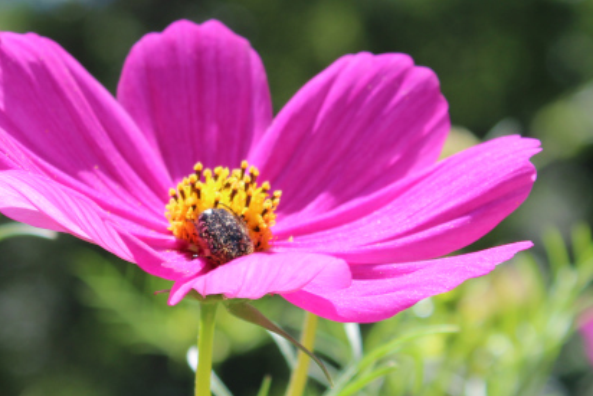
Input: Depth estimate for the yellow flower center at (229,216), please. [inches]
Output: Approx. 7.4 inches.
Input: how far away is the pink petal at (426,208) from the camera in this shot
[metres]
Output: Approx. 0.180 metres.
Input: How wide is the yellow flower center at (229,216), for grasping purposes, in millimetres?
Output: Approx. 13 millimetres.
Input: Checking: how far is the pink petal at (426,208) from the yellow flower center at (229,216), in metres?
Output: Approx. 0.025 metres.
